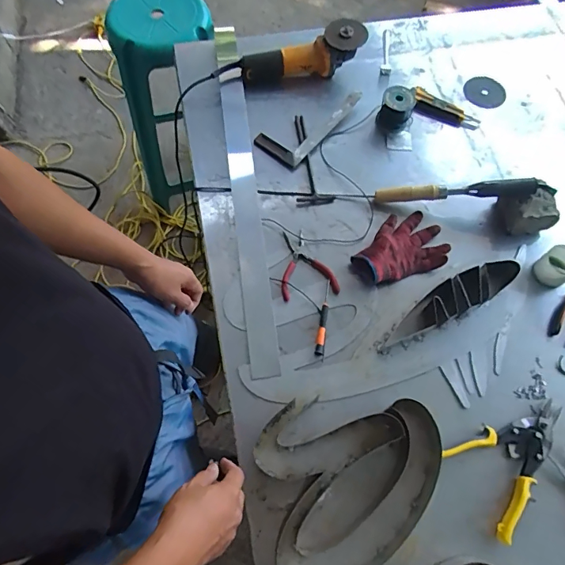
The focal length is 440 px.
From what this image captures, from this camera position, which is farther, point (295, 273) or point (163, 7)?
point (163, 7)

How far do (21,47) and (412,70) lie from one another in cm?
193.6

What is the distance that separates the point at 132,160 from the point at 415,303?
57.51 inches

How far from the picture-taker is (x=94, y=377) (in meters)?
0.376

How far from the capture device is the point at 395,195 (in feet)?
2.914

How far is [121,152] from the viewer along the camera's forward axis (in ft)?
6.092

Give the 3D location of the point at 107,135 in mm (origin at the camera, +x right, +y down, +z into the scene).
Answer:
(-760, -637, 1909)

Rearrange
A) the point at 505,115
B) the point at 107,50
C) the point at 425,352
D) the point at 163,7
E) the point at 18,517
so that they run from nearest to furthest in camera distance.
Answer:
the point at 18,517
the point at 425,352
the point at 505,115
the point at 163,7
the point at 107,50

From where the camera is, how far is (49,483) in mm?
307

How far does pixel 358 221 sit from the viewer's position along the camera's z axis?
2.899 feet

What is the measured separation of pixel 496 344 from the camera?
0.797m

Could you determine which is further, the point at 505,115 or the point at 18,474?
the point at 505,115

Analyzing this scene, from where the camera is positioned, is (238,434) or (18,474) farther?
(238,434)

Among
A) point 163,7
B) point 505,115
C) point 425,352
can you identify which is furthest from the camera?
point 163,7

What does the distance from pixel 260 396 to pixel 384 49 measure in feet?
2.918

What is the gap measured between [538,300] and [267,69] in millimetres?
769

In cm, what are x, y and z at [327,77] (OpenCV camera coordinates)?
(10.6, -48.5, 103.9)

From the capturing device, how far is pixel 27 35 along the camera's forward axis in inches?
82.46

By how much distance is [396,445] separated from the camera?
70.2 cm

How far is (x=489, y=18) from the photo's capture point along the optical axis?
3.645 ft

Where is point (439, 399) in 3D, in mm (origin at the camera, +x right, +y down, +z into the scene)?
(267, 199, 749)

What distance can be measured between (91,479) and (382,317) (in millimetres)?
570

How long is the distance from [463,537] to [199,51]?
1.121 metres
